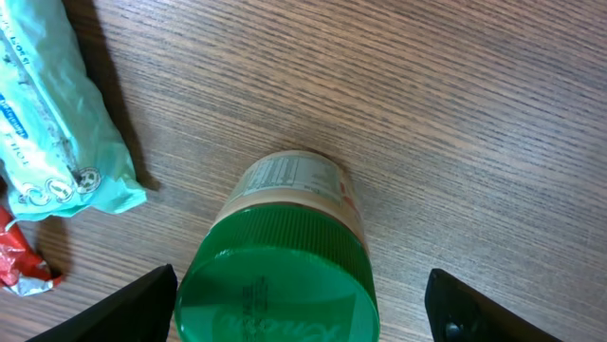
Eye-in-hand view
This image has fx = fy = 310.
**Question:** With respect to the picture, does the red packet seen at column 26, row 278 head down or up to reach the teal packet seen at column 68, row 172?
**Answer:** up

**Question:** Based on the image, should the gripper go left or right to retreat from the teal packet seen at column 68, row 172?
**Answer:** right

**Question:** left or right: which way must the red packet seen at column 26, row 278 be moved to line up with the gripper?
**Answer:** right

